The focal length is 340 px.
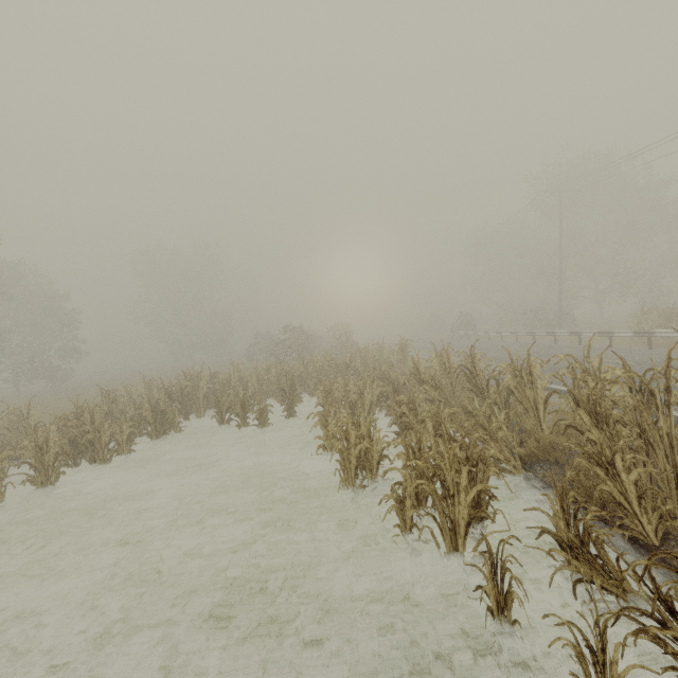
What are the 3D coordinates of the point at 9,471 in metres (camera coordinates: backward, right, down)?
(-10.11, -9.84, 3.96)

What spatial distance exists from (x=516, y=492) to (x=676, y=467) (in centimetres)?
236

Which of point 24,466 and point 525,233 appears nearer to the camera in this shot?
point 24,466

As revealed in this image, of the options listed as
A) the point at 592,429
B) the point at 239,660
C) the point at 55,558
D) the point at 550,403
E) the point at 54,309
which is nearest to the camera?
the point at 239,660

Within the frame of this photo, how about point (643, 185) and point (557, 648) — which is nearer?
point (557, 648)

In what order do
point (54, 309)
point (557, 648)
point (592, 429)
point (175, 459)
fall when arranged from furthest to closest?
1. point (54, 309)
2. point (175, 459)
3. point (592, 429)
4. point (557, 648)

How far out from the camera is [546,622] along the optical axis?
3719 millimetres

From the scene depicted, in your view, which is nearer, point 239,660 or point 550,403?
point 239,660

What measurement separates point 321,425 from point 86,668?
523 cm

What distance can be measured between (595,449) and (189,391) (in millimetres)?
13191

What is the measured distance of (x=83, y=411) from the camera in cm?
1034

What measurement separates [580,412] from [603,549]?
1.45 m

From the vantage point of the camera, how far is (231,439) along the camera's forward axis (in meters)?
11.7

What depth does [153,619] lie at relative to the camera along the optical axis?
445 centimetres

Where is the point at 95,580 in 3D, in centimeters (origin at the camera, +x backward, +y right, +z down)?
(-538, -386, 382)

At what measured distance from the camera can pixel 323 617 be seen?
13.6ft

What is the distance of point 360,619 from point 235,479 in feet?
17.8

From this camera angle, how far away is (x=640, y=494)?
141 inches

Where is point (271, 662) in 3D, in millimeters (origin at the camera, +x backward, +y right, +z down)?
(-3648, -724, 3483)

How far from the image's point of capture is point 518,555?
15.6 feet

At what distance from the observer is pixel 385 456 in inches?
251

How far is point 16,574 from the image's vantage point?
5.78 m

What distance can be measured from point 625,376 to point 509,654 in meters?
3.26
